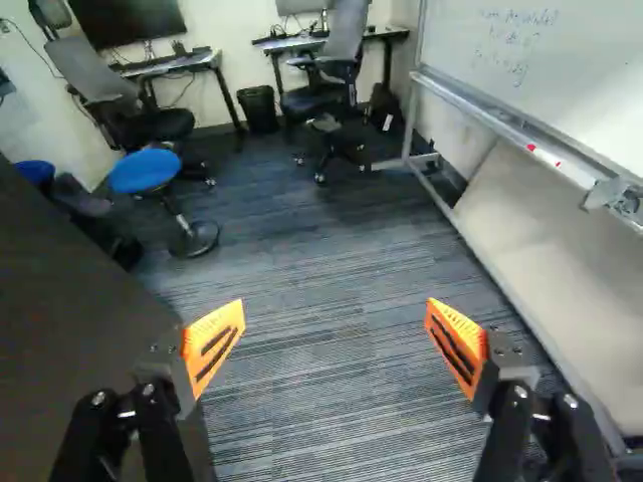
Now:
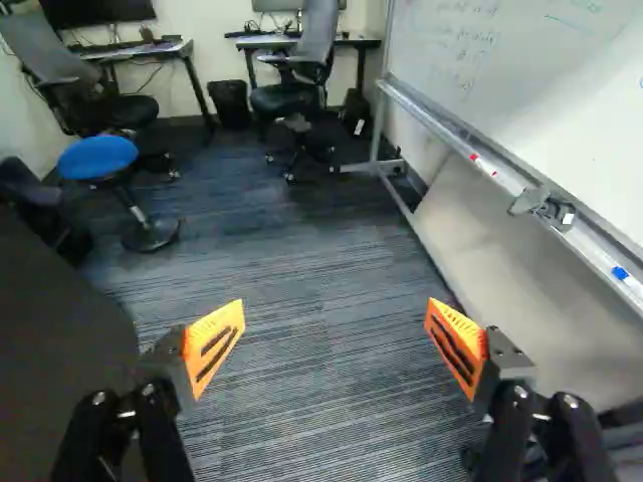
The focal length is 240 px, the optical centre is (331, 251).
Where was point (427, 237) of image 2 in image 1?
[470, 235]
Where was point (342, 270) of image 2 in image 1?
[380, 271]
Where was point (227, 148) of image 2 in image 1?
[258, 153]
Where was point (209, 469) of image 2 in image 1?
[262, 472]
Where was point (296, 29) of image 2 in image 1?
[322, 29]
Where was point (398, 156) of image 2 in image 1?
[431, 150]
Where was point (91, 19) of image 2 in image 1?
[128, 38]
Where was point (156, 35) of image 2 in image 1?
[187, 48]
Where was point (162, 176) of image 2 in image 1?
[200, 184]
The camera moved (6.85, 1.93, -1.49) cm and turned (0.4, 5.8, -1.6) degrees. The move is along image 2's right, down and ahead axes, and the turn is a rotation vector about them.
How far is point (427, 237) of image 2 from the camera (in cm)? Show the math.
In image 1: (470, 235)
Lens distortion: small
Corrected for the turn = (470, 235) rotated by (-0.4, -5.8, 1.6) degrees = (440, 241)
Parallax in x = 440 − 427 = 13 px
Pixels from centre = 440 − 331 = 109 px
Depth = (focal length × move right − pixels from centre × move ahead) / parallax = (240 × 6.85 − 109 × (-1.49)) / 13 = (1644 − (-162.41)) / 13 = 1806.41 / 13 = 139.0 cm
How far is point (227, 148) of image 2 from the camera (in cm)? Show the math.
In image 1: (258, 153)
Lens distortion: small
Corrected for the turn = (258, 153) rotated by (-0.4, -5.8, 1.6) degrees = (234, 149)
Parallax in x = 234 − 227 = 7 px, too small to triangulate
Depth ≈ 229.4 cm
